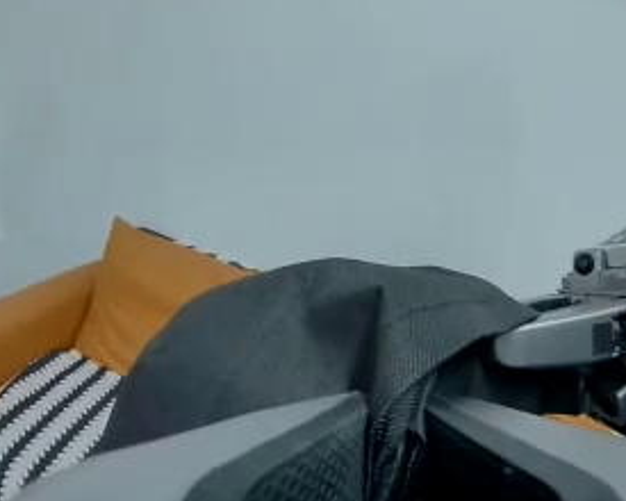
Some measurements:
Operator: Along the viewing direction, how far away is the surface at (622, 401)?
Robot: about 16.9 centimeters
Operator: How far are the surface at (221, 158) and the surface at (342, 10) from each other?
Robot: about 52.7 centimeters
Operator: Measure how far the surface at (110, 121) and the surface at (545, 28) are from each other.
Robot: about 131.9 centimeters
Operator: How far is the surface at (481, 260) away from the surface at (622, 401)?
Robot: about 77.5 centimeters
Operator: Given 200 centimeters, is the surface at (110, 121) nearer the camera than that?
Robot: yes
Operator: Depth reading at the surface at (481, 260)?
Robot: about 89.3 centimeters
